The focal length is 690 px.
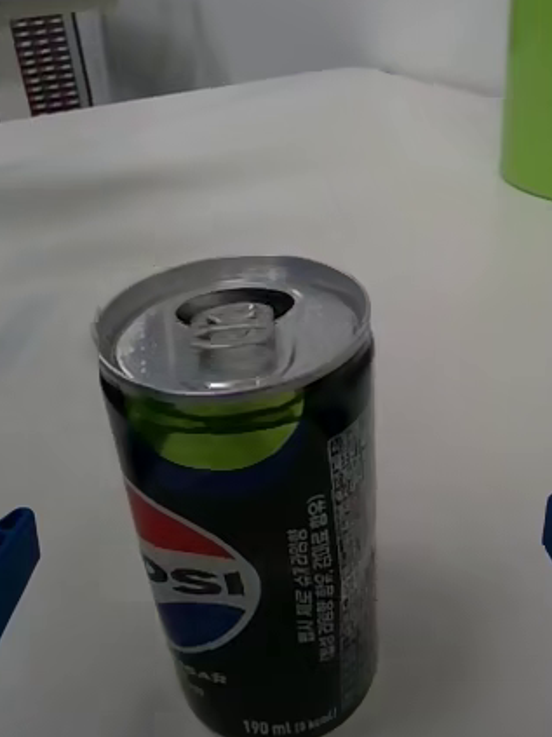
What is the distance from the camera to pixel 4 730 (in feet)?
0.563

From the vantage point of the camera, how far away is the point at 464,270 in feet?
1.177

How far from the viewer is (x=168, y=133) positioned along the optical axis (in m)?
0.660

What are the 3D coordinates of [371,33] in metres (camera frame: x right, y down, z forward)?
(0.125, -0.436, 0.863)

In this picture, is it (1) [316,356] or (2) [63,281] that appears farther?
(2) [63,281]

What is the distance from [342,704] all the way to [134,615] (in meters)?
0.066

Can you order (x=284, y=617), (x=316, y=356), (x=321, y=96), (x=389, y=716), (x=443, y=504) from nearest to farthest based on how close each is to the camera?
1. (x=316, y=356)
2. (x=284, y=617)
3. (x=389, y=716)
4. (x=443, y=504)
5. (x=321, y=96)

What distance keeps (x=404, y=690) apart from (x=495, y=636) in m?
0.029

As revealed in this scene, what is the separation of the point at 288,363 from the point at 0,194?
1.624 ft

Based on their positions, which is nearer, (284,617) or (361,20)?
(284,617)

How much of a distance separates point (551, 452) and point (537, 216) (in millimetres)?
224

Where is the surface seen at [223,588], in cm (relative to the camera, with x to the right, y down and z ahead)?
(-1.0, 4.2, 13.5)

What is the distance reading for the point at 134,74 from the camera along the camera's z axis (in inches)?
84.20

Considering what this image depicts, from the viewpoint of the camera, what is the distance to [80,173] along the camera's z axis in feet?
1.859

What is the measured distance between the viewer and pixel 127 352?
12.3 centimetres

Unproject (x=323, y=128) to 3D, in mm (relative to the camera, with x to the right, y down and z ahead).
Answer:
(44, -226, 629)

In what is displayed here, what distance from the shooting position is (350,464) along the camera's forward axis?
4.94 inches

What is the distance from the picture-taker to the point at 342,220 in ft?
1.421

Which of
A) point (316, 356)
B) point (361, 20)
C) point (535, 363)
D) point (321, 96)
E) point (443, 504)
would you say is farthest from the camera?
point (361, 20)

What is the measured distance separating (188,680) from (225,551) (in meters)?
0.049

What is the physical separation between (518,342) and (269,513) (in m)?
0.208

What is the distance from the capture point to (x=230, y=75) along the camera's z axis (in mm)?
1377

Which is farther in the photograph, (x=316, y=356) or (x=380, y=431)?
(x=380, y=431)
